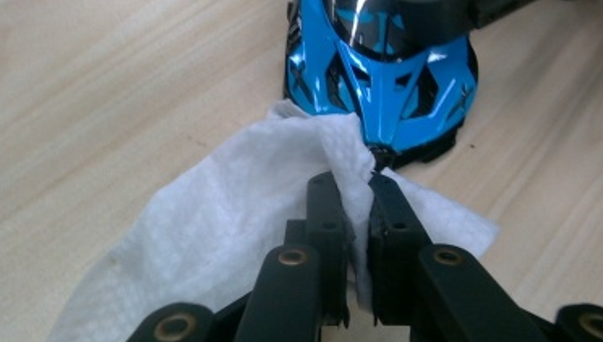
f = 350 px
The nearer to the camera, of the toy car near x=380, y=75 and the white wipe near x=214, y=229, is the white wipe.
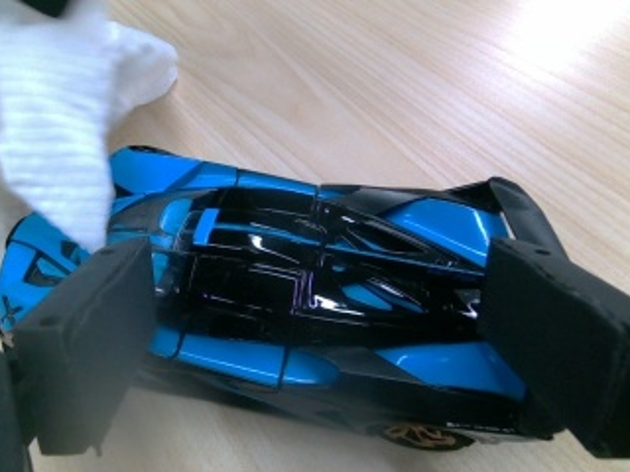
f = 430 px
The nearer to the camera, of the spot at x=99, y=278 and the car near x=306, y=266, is the spot at x=99, y=278.
